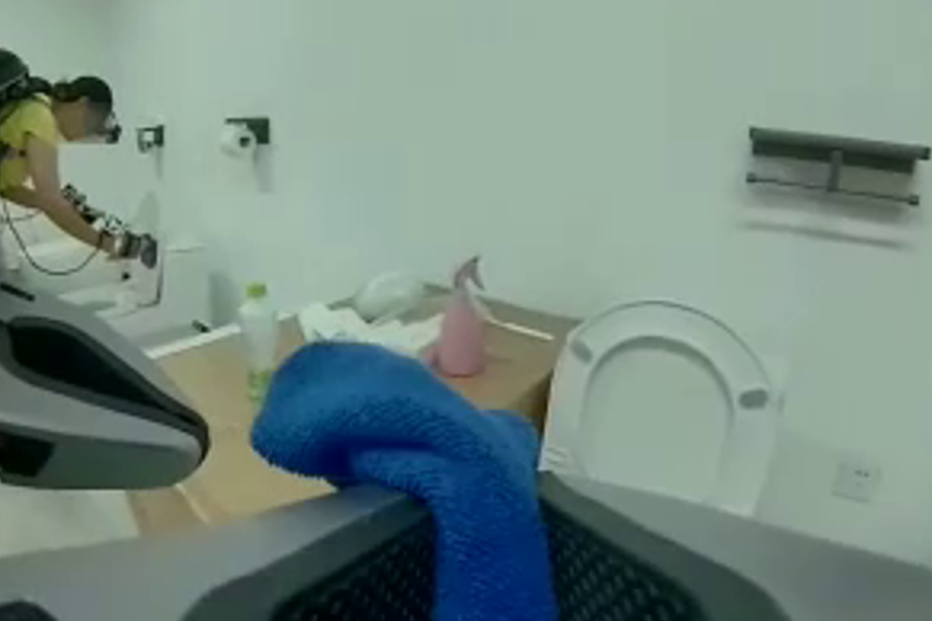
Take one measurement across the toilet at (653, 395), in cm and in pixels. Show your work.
Actual size ≈ 35.6 cm
Opposite edges: (555, 372), (776, 425)
Size in the image = √((776 − 555)² + (425 − 372)²) = 227 px
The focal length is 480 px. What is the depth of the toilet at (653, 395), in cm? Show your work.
Distance = focal length × actual size ÷ size in the image = 480 × 35.6 ÷ 227 = 75.3 cm
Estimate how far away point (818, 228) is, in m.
0.793
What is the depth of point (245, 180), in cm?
182.3
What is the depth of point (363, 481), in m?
0.097
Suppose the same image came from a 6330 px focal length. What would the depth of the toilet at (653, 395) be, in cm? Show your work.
Distance = focal length × actual size ÷ size in the image = 6330 × 35.6 ÷ 227 = 992.7 cm
